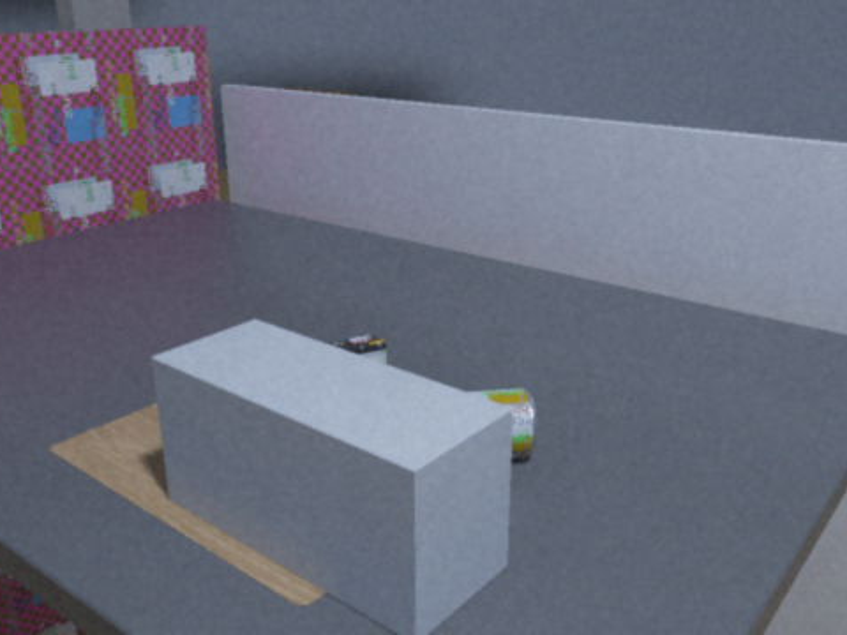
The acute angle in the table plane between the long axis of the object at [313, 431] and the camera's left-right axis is 39 degrees.
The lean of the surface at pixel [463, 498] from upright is 0 degrees.
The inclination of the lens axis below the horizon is 21 degrees.
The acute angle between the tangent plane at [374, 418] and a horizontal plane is 0 degrees.
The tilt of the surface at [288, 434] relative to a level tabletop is 90 degrees.
